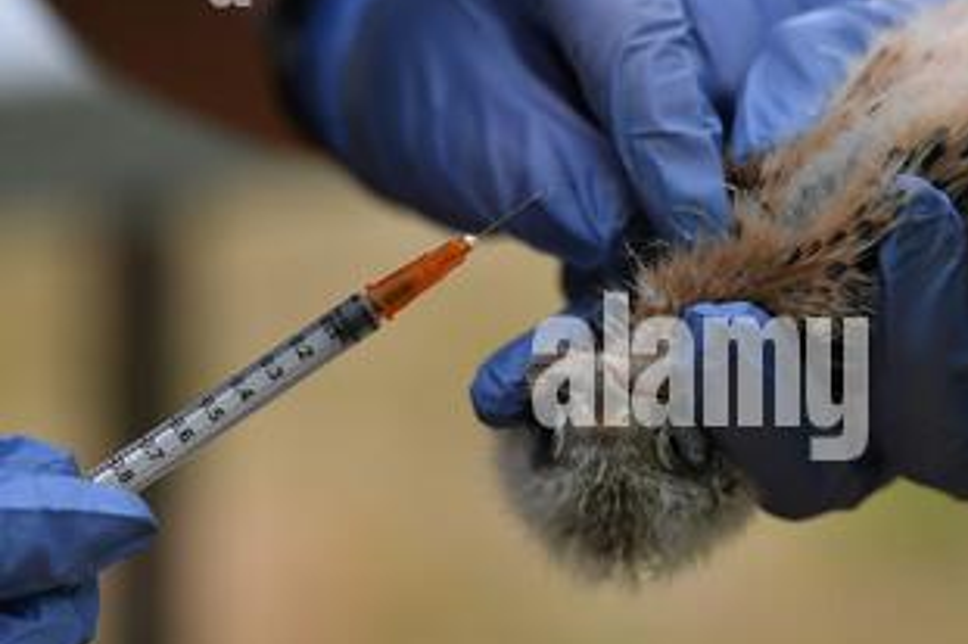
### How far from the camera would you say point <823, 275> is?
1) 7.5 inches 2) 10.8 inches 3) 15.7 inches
3

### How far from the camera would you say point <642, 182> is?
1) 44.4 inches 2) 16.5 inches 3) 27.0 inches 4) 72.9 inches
2

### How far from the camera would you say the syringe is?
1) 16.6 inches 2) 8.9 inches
1

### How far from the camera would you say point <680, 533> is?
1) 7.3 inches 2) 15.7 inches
2

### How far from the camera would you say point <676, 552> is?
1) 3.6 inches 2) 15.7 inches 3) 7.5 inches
2

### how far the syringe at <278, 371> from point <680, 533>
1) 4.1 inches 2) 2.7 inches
2

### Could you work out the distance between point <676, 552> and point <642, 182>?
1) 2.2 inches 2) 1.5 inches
1

